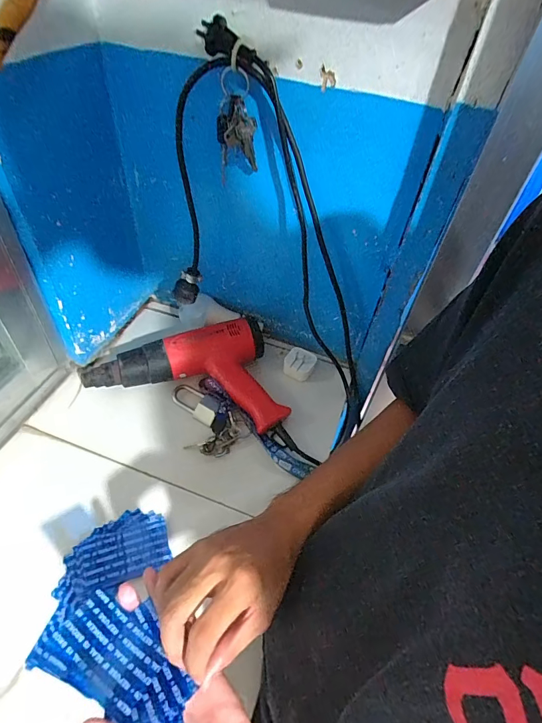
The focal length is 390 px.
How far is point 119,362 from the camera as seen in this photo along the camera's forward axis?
568 mm

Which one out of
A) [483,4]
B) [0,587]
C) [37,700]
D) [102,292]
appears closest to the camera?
[483,4]

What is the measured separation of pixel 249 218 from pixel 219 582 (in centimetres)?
44.3

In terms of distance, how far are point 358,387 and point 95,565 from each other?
1.462ft

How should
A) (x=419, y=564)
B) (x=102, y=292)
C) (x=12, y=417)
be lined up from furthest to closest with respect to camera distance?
1. (x=102, y=292)
2. (x=12, y=417)
3. (x=419, y=564)

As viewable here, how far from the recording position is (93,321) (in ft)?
2.000

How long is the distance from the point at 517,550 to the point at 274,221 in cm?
45.8

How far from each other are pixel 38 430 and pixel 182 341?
23.5 centimetres

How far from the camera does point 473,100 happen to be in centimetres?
35.2

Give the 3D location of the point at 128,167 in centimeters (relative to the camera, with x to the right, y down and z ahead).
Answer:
(-19.6, -26.7, 54.2)

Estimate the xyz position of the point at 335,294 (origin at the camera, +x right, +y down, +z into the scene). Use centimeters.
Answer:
(10.1, -10.4, 61.4)

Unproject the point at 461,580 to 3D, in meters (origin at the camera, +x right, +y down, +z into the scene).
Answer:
(0.132, 0.152, 0.273)

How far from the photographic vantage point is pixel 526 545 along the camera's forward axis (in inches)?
10.23

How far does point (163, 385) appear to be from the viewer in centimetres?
60.6

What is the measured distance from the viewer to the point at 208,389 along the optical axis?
1.952ft

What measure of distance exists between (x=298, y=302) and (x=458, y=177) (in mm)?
294

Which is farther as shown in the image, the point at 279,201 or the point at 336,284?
the point at 336,284

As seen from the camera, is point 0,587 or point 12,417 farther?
point 12,417

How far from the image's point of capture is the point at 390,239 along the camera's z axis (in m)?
0.498

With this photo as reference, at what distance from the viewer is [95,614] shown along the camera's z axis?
31.5 cm

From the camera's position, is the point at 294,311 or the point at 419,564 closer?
the point at 419,564

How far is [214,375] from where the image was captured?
0.592 m

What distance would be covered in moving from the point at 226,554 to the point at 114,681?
11.9 centimetres
